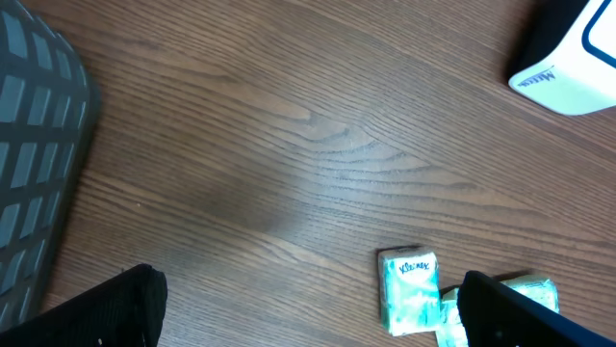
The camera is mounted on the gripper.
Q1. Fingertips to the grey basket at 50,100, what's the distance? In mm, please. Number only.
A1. 194

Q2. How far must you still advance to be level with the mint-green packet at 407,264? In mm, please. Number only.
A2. 150

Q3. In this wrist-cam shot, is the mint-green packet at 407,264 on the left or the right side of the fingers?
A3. right

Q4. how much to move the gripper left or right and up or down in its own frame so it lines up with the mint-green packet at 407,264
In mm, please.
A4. right: 90, then down: 127

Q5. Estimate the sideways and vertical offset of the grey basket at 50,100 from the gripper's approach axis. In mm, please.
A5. left: 154, then up: 31

